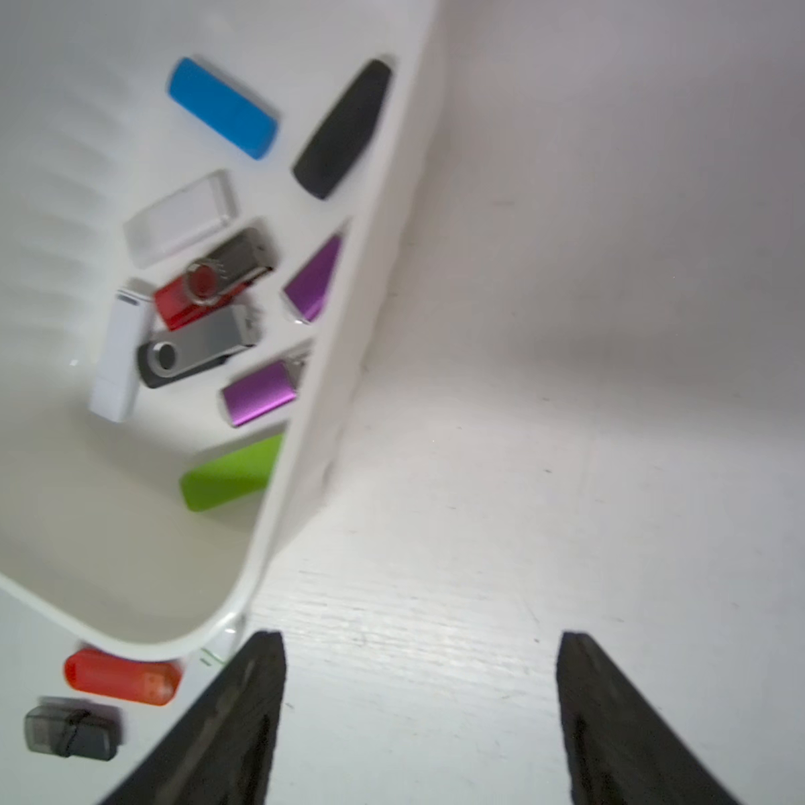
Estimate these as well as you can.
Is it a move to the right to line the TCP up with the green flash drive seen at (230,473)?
no
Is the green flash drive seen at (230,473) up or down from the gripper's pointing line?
down
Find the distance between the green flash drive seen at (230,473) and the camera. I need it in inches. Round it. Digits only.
8
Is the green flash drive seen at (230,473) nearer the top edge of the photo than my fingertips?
yes
